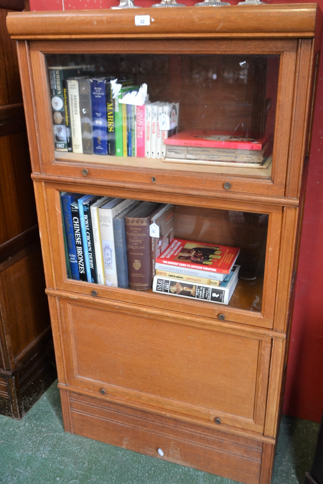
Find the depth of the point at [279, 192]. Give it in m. 1.92
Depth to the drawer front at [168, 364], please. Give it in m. 2.26
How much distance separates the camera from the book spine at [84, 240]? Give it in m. 2.24
